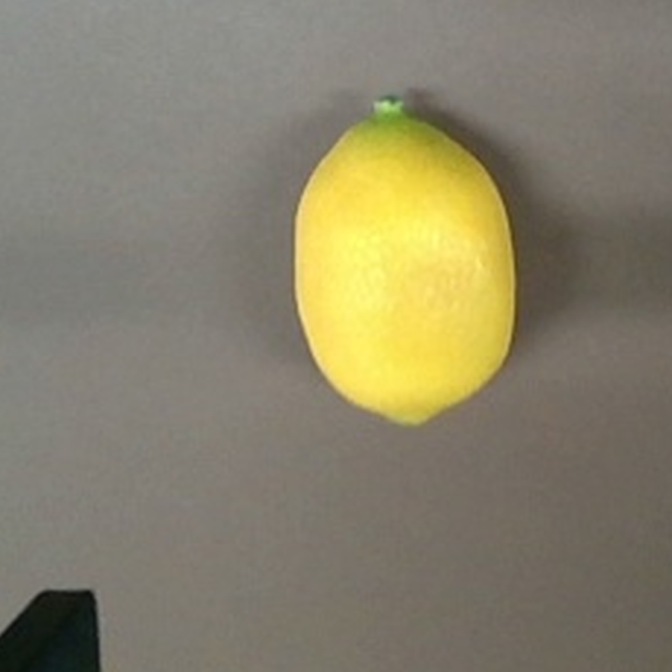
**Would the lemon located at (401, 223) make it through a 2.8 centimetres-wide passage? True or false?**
False.

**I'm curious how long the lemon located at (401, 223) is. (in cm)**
8.8

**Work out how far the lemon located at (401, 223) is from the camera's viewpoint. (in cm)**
30.1

